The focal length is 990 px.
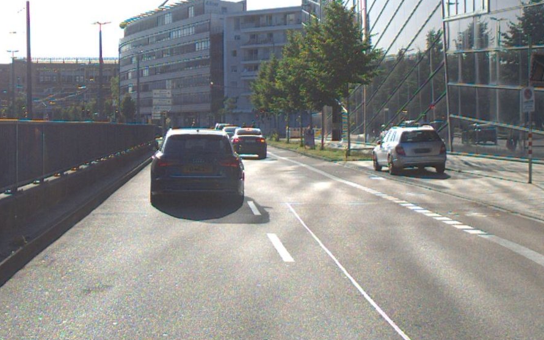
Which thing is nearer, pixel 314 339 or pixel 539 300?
pixel 314 339

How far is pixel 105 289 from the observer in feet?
29.4

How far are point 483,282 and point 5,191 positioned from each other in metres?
6.82

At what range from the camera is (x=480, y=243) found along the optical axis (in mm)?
13040

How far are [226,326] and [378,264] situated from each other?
3863 mm

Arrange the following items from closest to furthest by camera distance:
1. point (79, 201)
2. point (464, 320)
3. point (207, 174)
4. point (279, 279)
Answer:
point (464, 320), point (279, 279), point (79, 201), point (207, 174)

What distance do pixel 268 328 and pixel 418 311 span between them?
1.41m

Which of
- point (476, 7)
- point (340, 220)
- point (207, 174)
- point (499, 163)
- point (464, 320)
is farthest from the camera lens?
point (476, 7)

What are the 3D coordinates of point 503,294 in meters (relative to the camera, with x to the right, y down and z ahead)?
(2.10, 1.07, 9.17)

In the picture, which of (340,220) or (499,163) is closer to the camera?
(340,220)

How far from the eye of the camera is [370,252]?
39.3ft

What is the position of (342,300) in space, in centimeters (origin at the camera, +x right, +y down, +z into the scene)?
(62, 109, 881)

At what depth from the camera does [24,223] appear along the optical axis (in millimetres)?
13092

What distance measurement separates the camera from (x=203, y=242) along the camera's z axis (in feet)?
41.6

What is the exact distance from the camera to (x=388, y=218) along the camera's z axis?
16.4 metres

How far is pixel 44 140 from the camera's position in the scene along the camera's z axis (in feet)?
54.2

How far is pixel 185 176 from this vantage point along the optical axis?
18057 millimetres

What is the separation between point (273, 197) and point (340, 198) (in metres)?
1.39

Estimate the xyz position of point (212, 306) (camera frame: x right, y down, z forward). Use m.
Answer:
(-0.49, 1.08, 8.21)

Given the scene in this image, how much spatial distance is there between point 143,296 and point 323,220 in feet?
24.0

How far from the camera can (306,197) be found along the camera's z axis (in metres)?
20.4

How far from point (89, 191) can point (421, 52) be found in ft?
165

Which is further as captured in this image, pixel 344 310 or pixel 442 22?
pixel 442 22
